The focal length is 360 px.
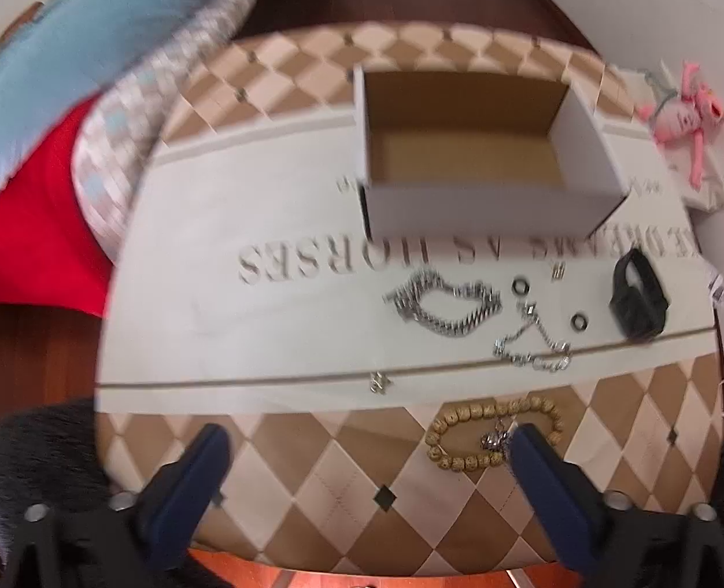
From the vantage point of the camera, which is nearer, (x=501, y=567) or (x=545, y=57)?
(x=501, y=567)

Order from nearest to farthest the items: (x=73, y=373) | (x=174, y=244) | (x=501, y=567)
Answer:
(x=501, y=567) → (x=174, y=244) → (x=73, y=373)

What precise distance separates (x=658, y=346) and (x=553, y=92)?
9.06 inches

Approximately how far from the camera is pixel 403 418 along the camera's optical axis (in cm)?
21.8

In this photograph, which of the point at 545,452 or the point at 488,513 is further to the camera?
the point at 488,513

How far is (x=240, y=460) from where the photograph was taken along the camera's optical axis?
216 millimetres

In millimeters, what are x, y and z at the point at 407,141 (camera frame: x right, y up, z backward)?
(39, 133, -287)

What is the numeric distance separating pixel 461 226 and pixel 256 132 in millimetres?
217

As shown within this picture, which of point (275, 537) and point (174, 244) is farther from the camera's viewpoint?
point (174, 244)

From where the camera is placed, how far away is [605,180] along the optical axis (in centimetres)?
20.5

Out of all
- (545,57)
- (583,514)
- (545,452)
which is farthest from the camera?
(545,57)

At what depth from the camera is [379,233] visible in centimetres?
25.0

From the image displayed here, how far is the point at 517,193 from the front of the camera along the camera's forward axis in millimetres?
197

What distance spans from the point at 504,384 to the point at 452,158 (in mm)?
185

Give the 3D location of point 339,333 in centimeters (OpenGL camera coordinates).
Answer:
(-1.6, -2.7, -24.0)

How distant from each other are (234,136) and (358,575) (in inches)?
15.42

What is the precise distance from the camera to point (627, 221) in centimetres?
25.2

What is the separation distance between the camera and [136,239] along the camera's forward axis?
28.5cm

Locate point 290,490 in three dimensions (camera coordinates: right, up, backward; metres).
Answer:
(-0.049, -0.130, -0.207)

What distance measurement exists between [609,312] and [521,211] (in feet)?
0.360

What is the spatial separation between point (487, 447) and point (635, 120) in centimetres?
40.8

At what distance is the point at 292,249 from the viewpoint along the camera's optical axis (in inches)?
10.41

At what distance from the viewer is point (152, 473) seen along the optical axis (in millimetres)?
215
